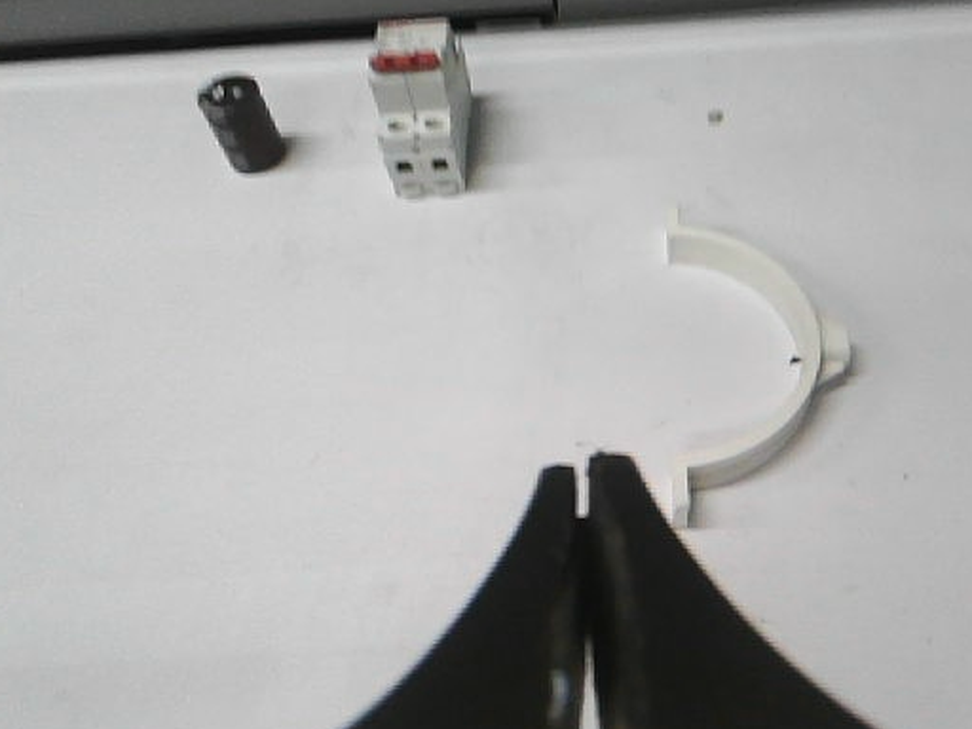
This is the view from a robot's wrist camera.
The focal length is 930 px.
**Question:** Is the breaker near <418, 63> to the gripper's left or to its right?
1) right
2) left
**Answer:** 2

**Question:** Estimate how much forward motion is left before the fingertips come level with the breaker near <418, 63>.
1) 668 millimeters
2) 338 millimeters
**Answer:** 2

